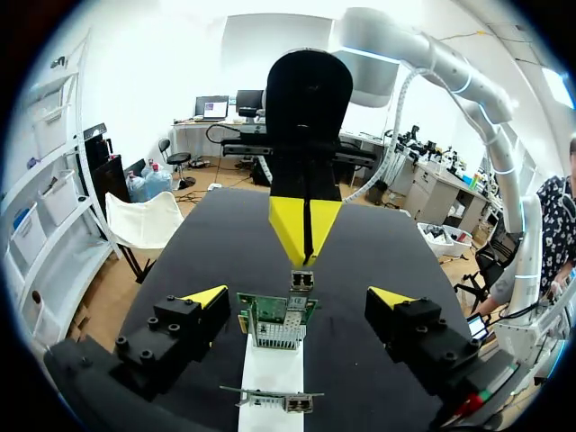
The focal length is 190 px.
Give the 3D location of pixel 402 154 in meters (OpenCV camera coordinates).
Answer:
(1.285, -0.800, 1.944)

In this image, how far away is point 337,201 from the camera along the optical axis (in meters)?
0.133

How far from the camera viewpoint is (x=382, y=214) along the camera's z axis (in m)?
0.571

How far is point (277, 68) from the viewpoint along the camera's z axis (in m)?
0.107

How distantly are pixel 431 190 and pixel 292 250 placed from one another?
189.6cm

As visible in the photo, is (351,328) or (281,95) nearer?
(281,95)

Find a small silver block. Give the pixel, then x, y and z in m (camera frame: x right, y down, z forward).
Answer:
(302, 282), at (0.004, 0.042, 0.123)

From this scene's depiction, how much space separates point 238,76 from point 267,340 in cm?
309.8

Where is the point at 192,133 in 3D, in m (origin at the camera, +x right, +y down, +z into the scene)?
(-1.702, -1.407, 2.507)

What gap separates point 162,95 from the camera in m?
1.596

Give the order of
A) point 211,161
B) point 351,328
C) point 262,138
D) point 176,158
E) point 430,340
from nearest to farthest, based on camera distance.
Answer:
point 430,340 < point 262,138 < point 351,328 < point 176,158 < point 211,161

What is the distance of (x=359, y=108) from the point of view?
2.269m

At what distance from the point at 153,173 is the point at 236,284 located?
1.736 metres

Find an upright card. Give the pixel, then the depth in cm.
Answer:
[274,322], 16.1 cm

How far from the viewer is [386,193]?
2467 mm

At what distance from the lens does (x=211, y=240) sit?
0.383 m

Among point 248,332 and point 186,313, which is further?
point 248,332

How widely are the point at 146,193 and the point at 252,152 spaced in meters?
1.823

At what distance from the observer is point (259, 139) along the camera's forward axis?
0.499ft
